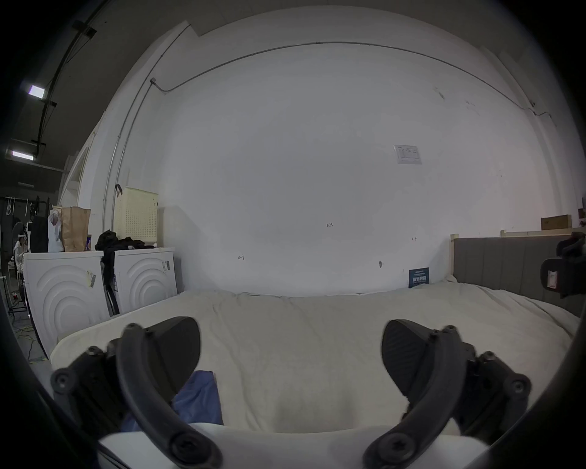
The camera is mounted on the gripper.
What's the distance from my viewpoint to the spot at column 167, row 279?
A. 207 in
B. 95 in
C. 44 in
D. 20 in
Answer: C
How much distance separates the camera from the spot at column 351, row 278?
A. 43 in
B. 88 in
C. 181 in
Answer: A
How far is the spot at column 316, row 161 located from the spot at column 378, row 169?
A. 9 in
B. 18 in
Answer: B
